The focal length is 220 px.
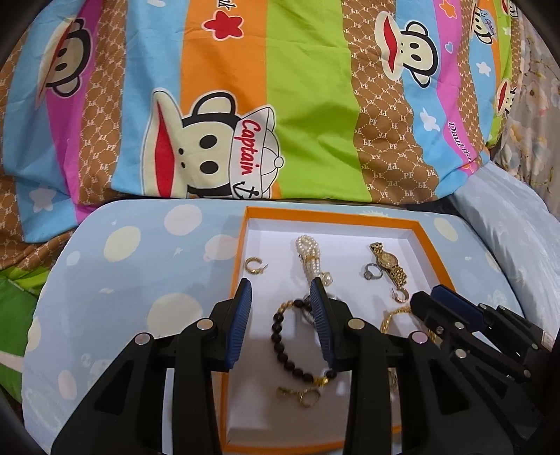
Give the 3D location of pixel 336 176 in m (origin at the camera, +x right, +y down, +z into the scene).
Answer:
(0.090, -0.081, 0.329)

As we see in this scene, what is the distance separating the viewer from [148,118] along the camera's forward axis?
0.244 m

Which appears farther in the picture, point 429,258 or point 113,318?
point 429,258

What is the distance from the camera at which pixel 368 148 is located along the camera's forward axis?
12.86 inches

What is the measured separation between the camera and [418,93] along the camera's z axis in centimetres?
33.1

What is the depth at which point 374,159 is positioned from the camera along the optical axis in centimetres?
31.3

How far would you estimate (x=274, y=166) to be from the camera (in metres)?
0.316

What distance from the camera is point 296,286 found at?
18.4cm

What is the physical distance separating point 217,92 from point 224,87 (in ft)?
0.041

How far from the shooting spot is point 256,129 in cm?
29.3

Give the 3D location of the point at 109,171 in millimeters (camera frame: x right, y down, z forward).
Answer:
(-266, -87, 250)

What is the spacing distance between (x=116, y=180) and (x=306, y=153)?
300mm

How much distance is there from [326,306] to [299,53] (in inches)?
14.17

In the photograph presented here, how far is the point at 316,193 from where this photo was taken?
0.315 meters

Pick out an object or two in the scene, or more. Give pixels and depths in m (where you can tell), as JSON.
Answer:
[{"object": "dark bead bracelet", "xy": [278, 338]}, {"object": "striped cartoon-monkey blanket", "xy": [308, 105], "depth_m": 0.285}, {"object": "silver ring", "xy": [371, 271]}, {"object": "pale blue dotted cushion", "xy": [133, 280], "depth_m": 0.167}, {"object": "tray", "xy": [427, 246], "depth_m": 0.204}]

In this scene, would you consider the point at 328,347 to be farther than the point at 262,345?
No

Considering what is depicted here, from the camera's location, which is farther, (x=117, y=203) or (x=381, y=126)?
(x=381, y=126)

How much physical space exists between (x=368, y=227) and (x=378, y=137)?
19.5 cm
